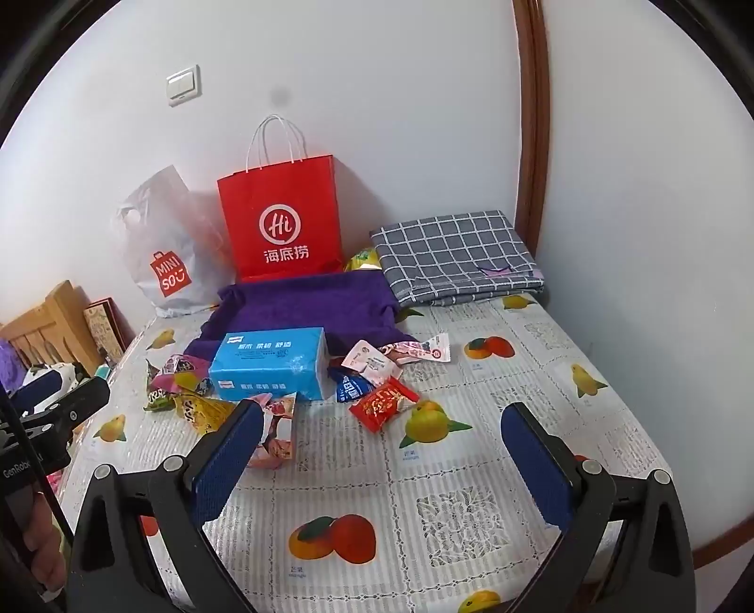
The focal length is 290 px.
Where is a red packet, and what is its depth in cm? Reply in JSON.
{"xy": [378, 405], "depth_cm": 32.8}
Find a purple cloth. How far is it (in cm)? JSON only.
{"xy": [354, 305], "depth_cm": 54.0}
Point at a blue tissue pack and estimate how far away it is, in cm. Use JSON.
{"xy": [281, 362], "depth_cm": 34.0}
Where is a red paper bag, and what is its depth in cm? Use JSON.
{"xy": [281, 209], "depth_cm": 50.2}
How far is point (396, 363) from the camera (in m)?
0.404
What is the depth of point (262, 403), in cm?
30.8
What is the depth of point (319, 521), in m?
0.229
